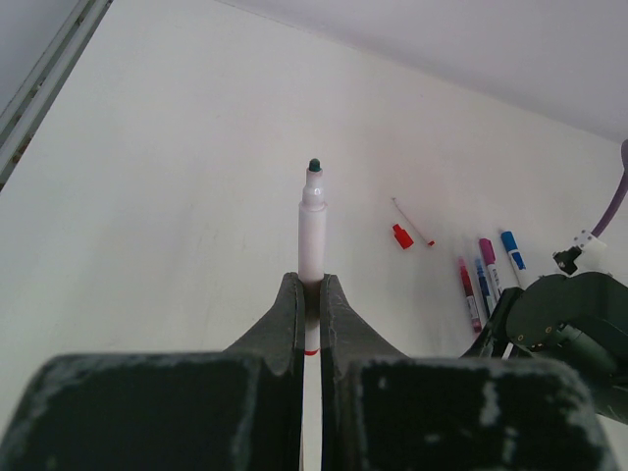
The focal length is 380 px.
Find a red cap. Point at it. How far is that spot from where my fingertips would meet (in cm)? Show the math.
Where the fingertips would meet: at (311, 284), depth ≈ 14.9 cm
Red cap: at (402, 235), depth ≈ 50.5 cm
Forward = object depth - fingertip depth = 50.5 - 14.9 = 35.6 cm
Right of the fingertips ≈ 11.6 cm
Down from the fingertips ≈ -1.9 cm
Total distance = sqrt(forward^2 + right^2 + down^2) = sqrt(35.6^2 + 11.6^2 + (-1.9)^2) = 37.5 cm
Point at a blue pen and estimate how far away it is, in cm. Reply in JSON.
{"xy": [487, 298], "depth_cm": 50.3}
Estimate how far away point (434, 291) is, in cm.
49.1
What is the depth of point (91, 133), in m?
0.442
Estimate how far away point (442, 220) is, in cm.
55.5
